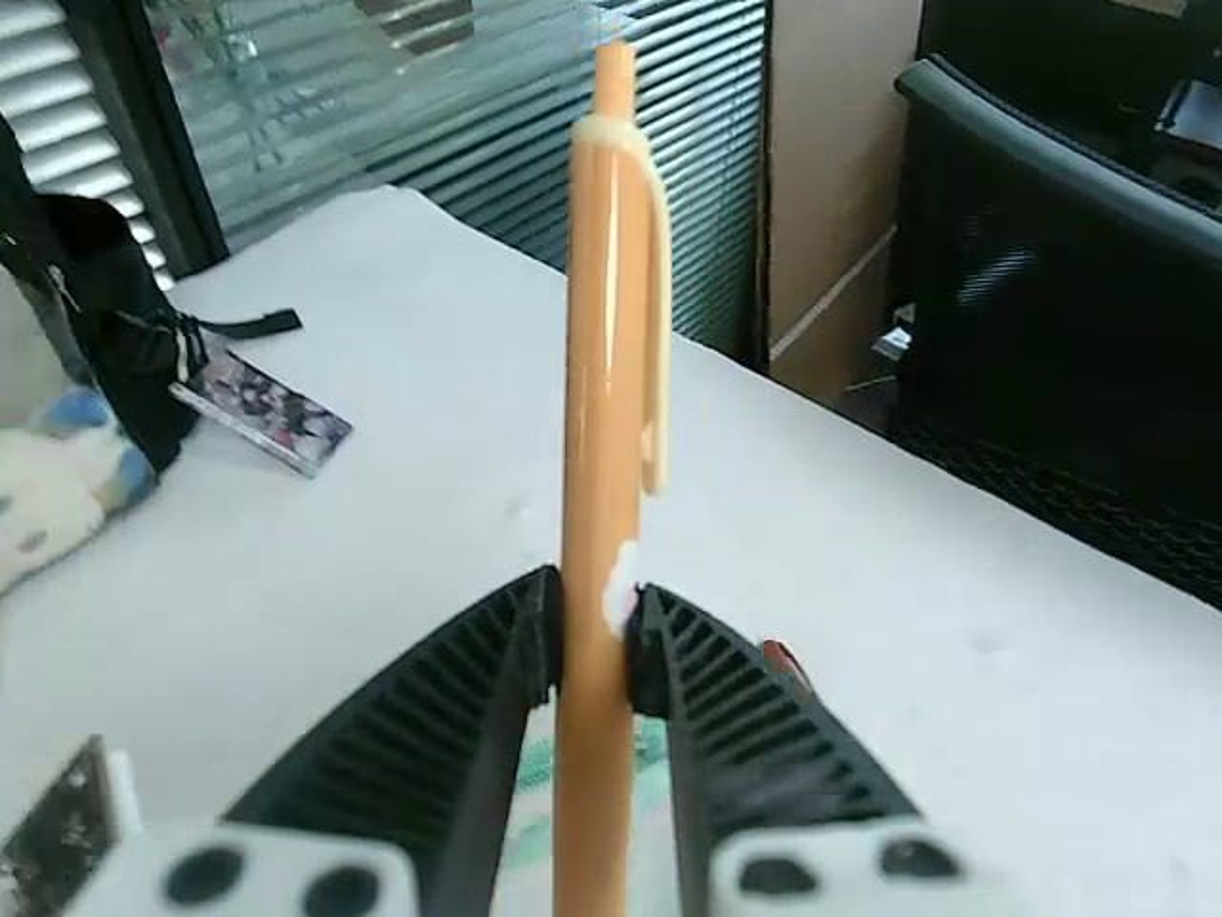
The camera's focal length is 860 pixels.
Which is farther out, the black bag or the small card seen at (231, 392)? the small card
What's the overall length of the small card seen at (231, 392)? approx. 11.0cm
